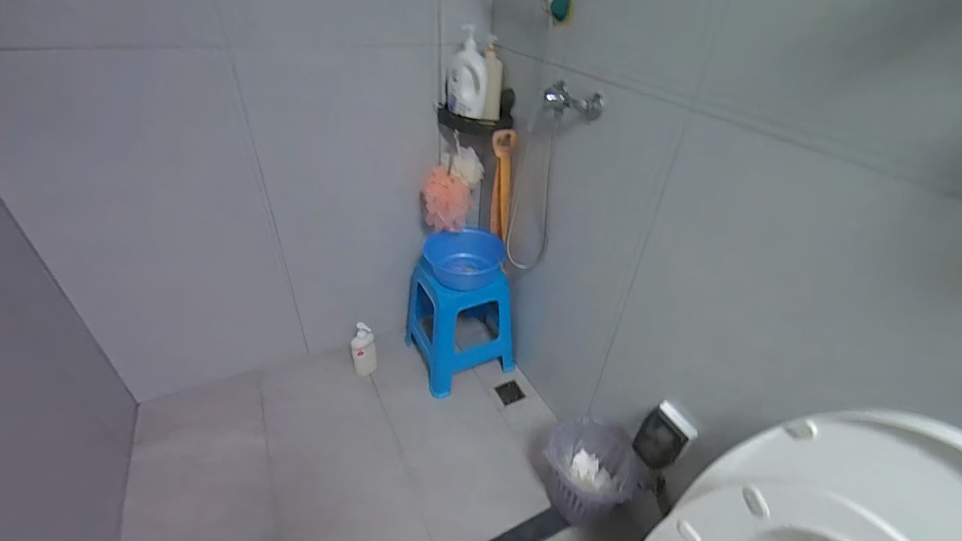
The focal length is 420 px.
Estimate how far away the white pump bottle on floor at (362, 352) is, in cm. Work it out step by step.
Opposite edges: (359, 322), (367, 375)
Physical span ~ 22.9 cm
Span in the image = sqrt((367 - 359)**2 + (375 - 322)**2) = 54 px
Depth = focal length * physical span / span in the image = 420 * 22.9 / 54 = 178.1 cm
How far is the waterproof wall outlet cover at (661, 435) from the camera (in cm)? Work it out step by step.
Opposite edges: (639, 458), (683, 413)
Physical span ~ 16.6 cm
Span in the image = sqrt((683 - 639)**2 + (458 - 413)**2) = 63 px
Depth = focal length * physical span / span in the image = 420 * 16.6 / 63 = 110.7 cm
